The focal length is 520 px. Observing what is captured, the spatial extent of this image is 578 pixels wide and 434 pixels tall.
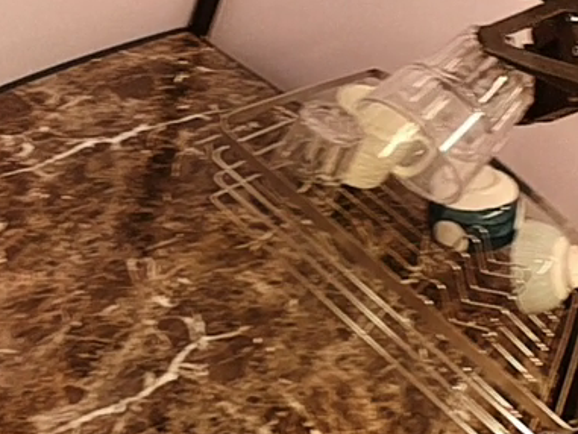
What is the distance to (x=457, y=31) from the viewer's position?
640mm

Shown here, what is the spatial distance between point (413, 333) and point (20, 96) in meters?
0.506

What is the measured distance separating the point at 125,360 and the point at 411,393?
0.842ft

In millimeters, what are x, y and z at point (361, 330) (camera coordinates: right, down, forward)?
(69, 107, 485)

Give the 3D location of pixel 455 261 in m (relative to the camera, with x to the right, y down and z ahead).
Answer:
(0.201, 0.053, 0.605)

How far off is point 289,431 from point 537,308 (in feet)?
1.034

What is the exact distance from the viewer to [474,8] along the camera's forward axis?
61.4cm

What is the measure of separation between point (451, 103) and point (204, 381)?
27.1 cm

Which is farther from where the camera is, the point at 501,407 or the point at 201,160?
the point at 201,160

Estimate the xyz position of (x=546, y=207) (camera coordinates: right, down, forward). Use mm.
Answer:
(310, -16, 575)

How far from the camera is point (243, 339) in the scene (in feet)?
1.407

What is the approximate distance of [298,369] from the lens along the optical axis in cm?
42.7

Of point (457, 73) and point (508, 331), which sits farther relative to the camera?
point (508, 331)

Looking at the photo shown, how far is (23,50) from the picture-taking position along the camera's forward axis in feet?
1.827

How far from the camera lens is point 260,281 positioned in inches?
18.95

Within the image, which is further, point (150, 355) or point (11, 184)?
point (11, 184)

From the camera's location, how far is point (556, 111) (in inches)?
12.23

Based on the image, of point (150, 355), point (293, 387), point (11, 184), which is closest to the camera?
point (150, 355)

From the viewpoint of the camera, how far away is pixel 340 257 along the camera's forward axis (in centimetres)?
54.5

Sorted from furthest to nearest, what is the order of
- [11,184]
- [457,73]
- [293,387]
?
[11,184] → [293,387] → [457,73]

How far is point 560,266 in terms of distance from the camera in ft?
1.655

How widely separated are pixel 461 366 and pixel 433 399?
6.3cm

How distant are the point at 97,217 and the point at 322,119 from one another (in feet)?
0.767
